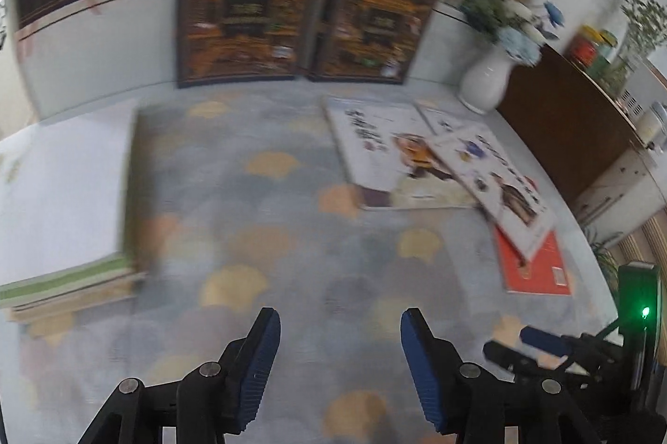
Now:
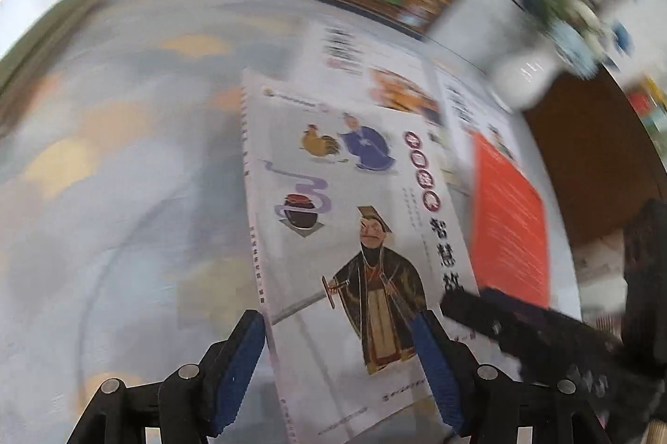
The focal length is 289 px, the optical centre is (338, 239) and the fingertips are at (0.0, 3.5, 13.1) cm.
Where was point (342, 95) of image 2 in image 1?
[388, 173]
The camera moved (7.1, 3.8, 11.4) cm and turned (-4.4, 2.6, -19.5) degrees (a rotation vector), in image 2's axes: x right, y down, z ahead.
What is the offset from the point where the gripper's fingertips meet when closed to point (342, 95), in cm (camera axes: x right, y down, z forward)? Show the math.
Match in image 1: (388, 173)
Lens distortion: too large to triangulate
Estimated depth ≈ 22.5 cm
Right of the camera ≈ 0.4 cm
Down from the camera ≈ -12.3 cm
Offset = (right, down, depth) - fingertips = (0.4, -12.3, 22.5) - (0.0, 3.5, 13.1) = (0.4, -15.8, 9.4) cm
If I closed now, would that point be between the fingertips? no
